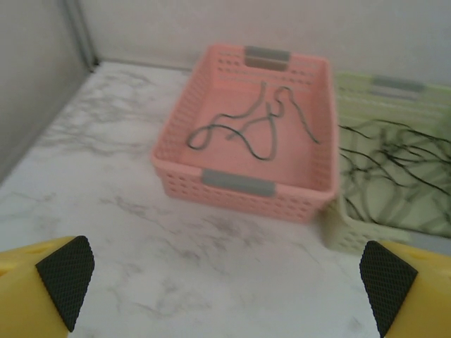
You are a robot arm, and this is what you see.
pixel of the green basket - column 352, row 236
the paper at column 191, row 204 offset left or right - not visible
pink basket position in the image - column 236, row 184
